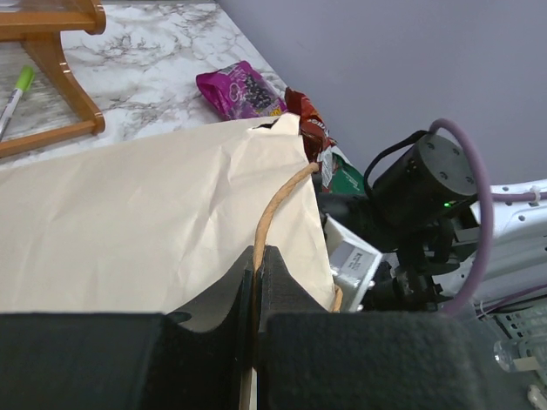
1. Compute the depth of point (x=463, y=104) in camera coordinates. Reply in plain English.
Its depth is about 682 millimeters.
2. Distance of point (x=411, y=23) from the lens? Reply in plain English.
677 millimeters from the camera.
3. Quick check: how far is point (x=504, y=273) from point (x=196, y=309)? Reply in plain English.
Straight line: 518 millimeters.
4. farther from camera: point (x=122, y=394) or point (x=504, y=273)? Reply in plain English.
Point (x=504, y=273) is further away.
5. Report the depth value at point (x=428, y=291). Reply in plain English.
Around 517 millimeters.
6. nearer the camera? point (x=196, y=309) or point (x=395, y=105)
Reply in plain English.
Looks like point (x=196, y=309).
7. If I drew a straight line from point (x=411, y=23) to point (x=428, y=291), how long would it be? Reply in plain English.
Roughly 519 millimeters.
